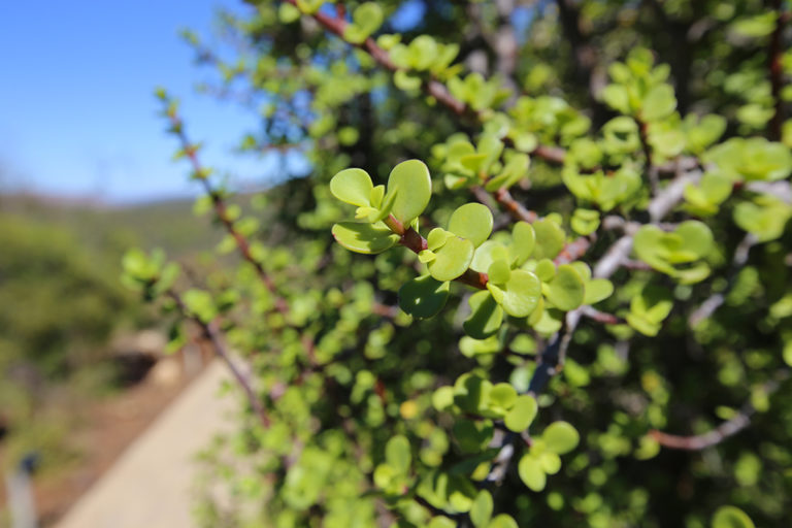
The green leaf near (x=364, y=237) is how far from the camera in inches? No need to be exact. Reply in plain English.
The green leaf near (x=364, y=237) sits about 5 in away.

What's the distance from my viewpoint to the leaf pair near (x=380, y=204) in inches? No need to be exact. Reply in plain English.
Approximately 5 in.

Does the leaf pair near (x=380, y=204) measure wider than 2 in across? Yes or no?
No

Give me the range from the camera to the thin twig near (x=223, y=210). Use inches. No need to be exact. Reply in plain English.
12 in.

